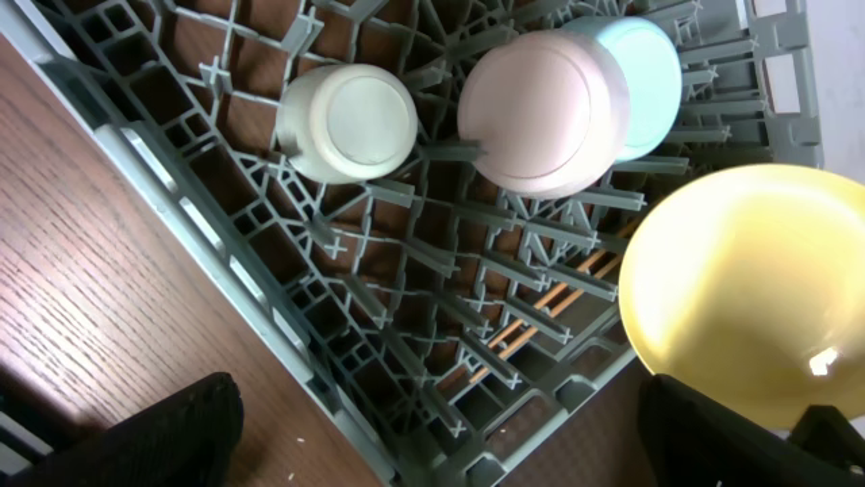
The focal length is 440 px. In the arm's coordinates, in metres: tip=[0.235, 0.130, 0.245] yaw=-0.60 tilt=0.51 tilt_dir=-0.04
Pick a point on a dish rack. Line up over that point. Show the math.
Dish rack: pixel (419, 284)
Spot straight below the gripper: (285, 230)
Error right in the image ≈ 0.107 m
Error up in the image ≈ -0.053 m
Image right, in the arm's axes = (cos(yaw), sin(yaw)) = (cos(-0.60), sin(-0.60)) = (0.825, -0.565)
Image up, in the arm's axes = (-sin(yaw), cos(yaw)) = (0.565, 0.825)
Move = error right · image right + error up · image up = 0.107 · (0.825, -0.565) + (-0.053) · (0.565, 0.825) = (0.058, -0.104) m
New position = tip + move = (0.235, 0.130) + (0.058, -0.104) = (0.293, 0.026) m
Distance to move = √(0.058² + (-0.104)²) = 0.119 m
Lined up already (within 0.02 m)? 0.119 ≥ 0.02, so no
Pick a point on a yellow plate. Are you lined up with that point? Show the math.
Yellow plate: pixel (744, 276)
Spot straight below the gripper: (285, 230)
Error right in the image ≈ 0.304 m
Error up in the image ≈ -0.030 m
Image right, in the arm's axes = (cos(yaw), sin(yaw)) = (cos(-0.60), sin(-0.60)) = (0.825, -0.565)
Image up, in the arm's axes = (-sin(yaw), cos(yaw)) = (0.565, 0.825)
Move = error right · image right + error up · image up = 0.304 · (0.825, -0.565) + (-0.030) · (0.565, 0.825) = (0.234, -0.197) m
New position = tip + move = (0.235, 0.130) + (0.234, -0.197) = (0.469, -0.067) m
Distance to move = √(0.234² + (-0.197)²) = 0.306 m
Lined up (within 0.02 m)? 0.306 ≥ 0.02, so no
